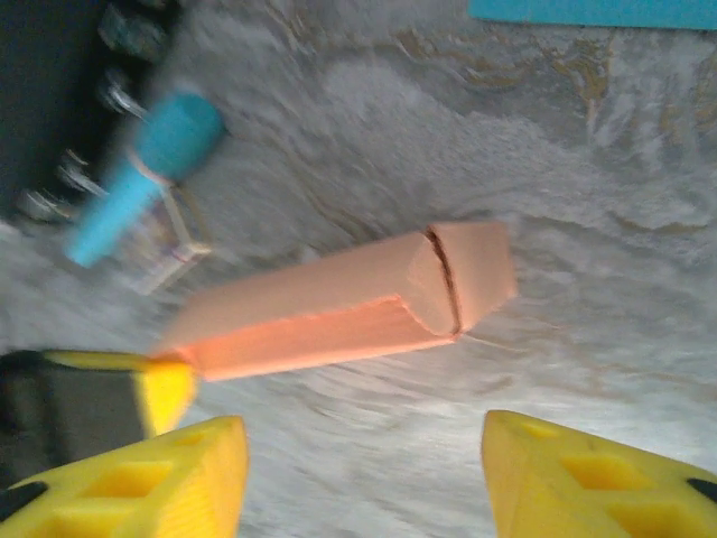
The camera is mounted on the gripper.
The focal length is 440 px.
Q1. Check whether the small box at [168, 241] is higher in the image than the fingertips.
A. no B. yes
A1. B. yes

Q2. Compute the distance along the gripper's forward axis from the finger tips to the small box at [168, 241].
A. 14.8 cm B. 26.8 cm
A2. B. 26.8 cm

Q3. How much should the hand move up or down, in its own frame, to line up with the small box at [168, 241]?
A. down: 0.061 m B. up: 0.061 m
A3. A. down: 0.061 m

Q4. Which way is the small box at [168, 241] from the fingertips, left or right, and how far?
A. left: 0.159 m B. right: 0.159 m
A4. A. left: 0.159 m

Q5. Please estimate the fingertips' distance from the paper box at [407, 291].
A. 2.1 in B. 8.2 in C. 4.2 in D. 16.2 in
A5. A. 2.1 in

